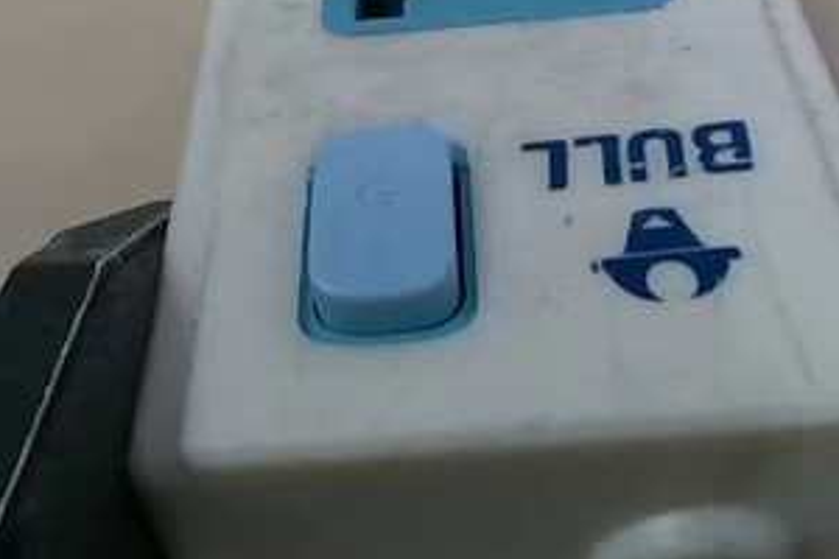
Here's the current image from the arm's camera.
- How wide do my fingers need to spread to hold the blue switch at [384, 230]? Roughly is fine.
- Roughly 1 cm
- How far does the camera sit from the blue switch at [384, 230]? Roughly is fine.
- Roughly 8 cm
